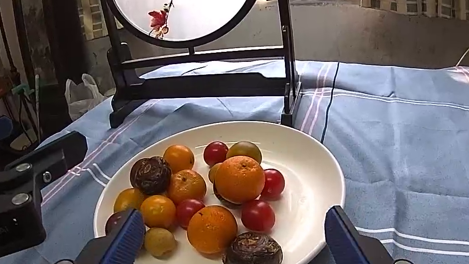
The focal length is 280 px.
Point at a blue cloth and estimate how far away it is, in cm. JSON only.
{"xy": [453, 178], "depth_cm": 25.5}
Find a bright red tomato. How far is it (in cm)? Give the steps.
Location: (257, 216)
Endpoints: (241, 216), (275, 216)
Span in pixels = 275 - 241 = 34 px
Real span ≈ 3.0 cm
Distance = focal length × real span / span in pixels = 280 × 3.0 / 34 = 24.7 cm
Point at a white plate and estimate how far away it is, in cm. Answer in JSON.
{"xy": [313, 176], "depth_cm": 28.9}
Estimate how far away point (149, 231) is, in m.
0.239
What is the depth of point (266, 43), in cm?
112.6
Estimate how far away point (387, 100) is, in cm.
44.5
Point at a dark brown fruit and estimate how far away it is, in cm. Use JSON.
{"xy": [252, 257], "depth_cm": 19.6}
